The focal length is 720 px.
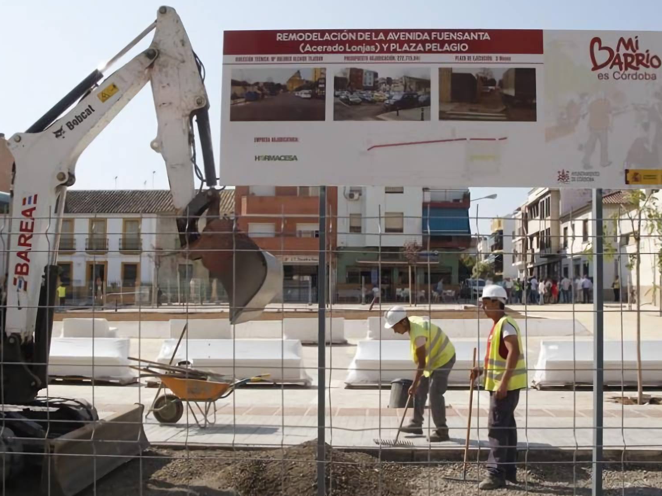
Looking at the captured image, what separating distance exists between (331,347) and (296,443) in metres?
3.19

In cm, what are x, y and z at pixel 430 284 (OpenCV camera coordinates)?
(60, 22, 433)

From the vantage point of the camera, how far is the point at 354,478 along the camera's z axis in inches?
221

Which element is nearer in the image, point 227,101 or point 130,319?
point 227,101

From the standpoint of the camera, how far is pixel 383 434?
26.9 feet

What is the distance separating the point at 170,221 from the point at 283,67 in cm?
185

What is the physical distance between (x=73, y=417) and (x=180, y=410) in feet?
8.51

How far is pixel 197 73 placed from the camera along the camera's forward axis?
5586 mm

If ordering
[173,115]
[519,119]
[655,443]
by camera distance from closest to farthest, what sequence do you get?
1. [519,119]
2. [173,115]
3. [655,443]

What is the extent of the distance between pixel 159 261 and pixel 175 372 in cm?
344

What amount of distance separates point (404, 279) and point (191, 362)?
7.68m

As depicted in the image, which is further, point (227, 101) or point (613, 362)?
point (613, 362)

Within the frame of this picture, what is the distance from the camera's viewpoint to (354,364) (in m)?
12.5

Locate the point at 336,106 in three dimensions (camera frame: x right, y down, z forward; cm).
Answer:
(4, -87, 441)

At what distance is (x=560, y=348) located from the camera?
1204 centimetres

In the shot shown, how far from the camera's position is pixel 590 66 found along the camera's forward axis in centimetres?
442

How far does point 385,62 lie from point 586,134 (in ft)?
4.26

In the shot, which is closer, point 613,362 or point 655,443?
point 655,443

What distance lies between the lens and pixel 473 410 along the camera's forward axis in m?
9.63

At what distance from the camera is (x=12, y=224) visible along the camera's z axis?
558 centimetres

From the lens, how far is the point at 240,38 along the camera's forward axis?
175 inches

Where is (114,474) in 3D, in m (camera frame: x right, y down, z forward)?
(-1.85, 1.94, 6.10)

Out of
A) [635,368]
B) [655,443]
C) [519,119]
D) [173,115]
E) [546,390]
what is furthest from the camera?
[546,390]
